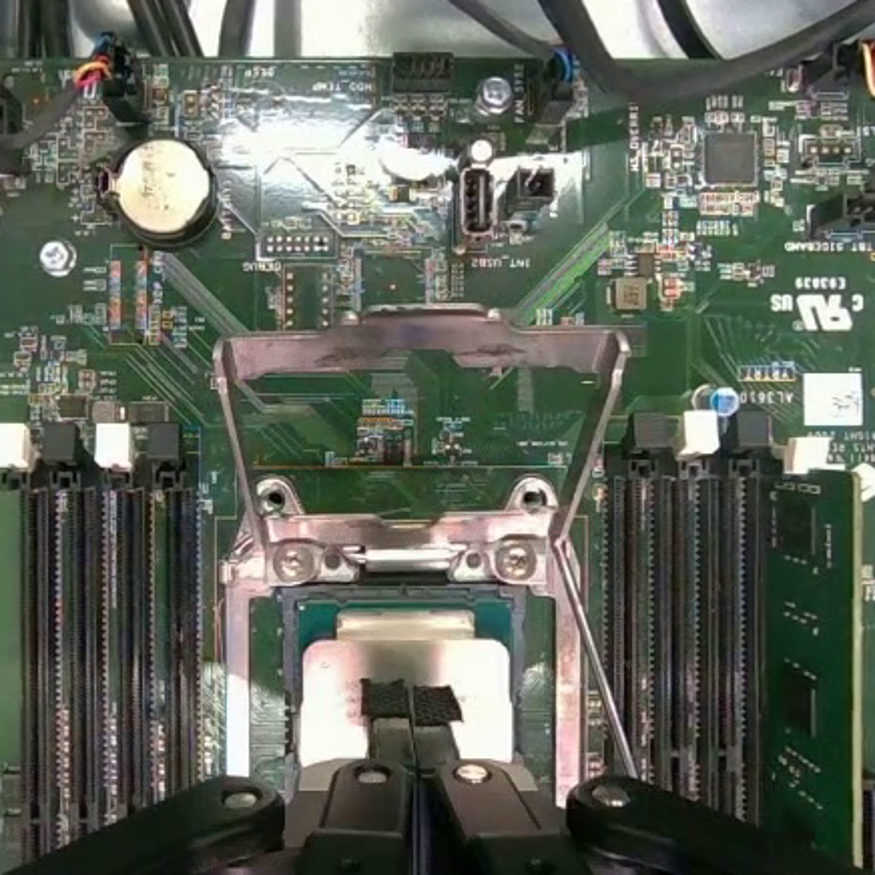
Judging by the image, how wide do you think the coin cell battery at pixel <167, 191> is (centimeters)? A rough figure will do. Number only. 2
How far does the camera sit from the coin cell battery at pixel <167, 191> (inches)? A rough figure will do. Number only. 7
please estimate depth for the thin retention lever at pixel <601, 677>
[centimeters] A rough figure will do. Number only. 17
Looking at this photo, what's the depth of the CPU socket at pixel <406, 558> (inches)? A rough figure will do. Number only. 6
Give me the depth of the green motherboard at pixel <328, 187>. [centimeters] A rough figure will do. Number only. 17
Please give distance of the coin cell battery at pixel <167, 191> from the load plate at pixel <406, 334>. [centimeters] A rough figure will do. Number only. 6
